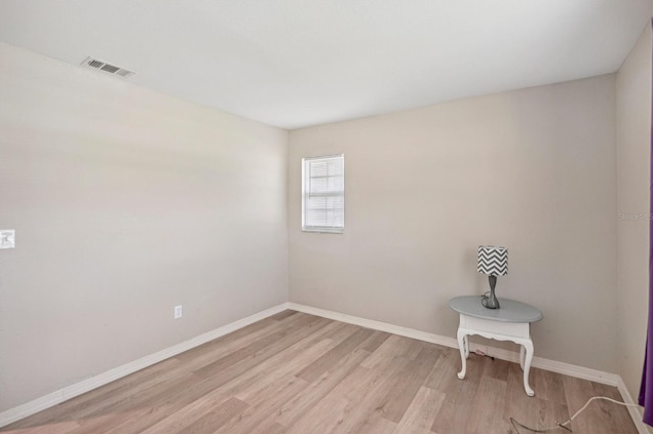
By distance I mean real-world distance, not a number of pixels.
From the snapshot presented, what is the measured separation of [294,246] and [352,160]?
1.41 m

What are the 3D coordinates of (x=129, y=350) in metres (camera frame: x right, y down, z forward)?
(-1.64, 1.12, 2.57)

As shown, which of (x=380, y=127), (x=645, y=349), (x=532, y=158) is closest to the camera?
(x=645, y=349)

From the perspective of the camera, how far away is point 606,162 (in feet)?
7.71

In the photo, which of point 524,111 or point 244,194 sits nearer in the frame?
point 524,111

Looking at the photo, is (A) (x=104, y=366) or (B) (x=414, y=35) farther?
(A) (x=104, y=366)

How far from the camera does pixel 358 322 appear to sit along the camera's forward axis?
3.62m

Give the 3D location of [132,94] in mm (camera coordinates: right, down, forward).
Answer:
(-1613, -1019, 2557)

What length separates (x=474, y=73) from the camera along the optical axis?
2386 millimetres

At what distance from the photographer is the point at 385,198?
11.2 feet

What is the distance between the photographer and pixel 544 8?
1.62m

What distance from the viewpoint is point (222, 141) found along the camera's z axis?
3.32 m

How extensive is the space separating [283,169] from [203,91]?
156 cm

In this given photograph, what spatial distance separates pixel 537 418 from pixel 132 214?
3.32 metres

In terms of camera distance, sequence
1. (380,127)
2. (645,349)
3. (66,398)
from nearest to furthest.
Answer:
1. (645,349)
2. (66,398)
3. (380,127)

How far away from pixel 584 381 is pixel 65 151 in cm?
427

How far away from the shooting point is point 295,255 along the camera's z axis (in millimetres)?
4153

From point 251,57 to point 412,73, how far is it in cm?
122

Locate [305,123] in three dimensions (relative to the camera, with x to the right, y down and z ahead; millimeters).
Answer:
(-262, -1168, 3832)

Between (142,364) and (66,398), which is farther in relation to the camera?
(142,364)

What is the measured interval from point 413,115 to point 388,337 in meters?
2.36

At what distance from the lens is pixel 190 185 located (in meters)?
3.01

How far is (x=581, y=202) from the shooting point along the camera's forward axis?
7.98 ft
